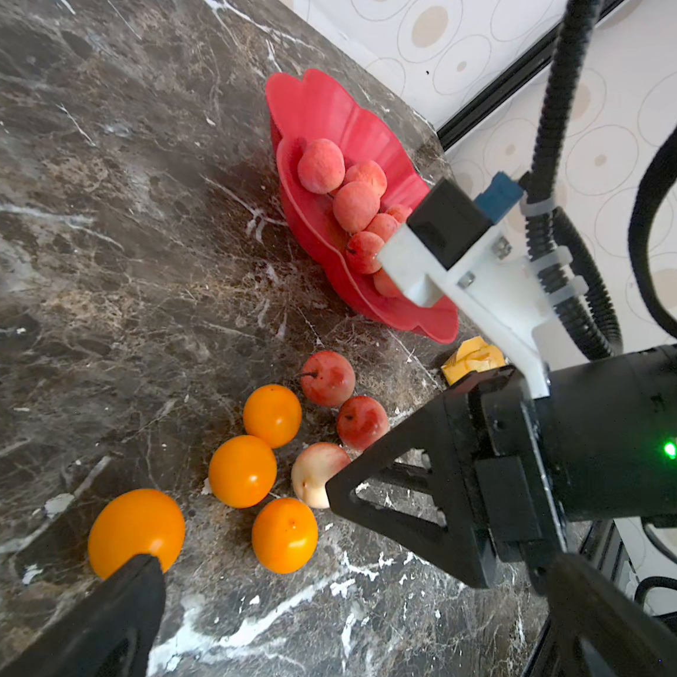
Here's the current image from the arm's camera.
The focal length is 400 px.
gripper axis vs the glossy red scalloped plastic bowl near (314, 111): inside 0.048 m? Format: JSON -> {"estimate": false}
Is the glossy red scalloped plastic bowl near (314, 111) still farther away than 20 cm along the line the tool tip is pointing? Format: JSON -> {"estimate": true}
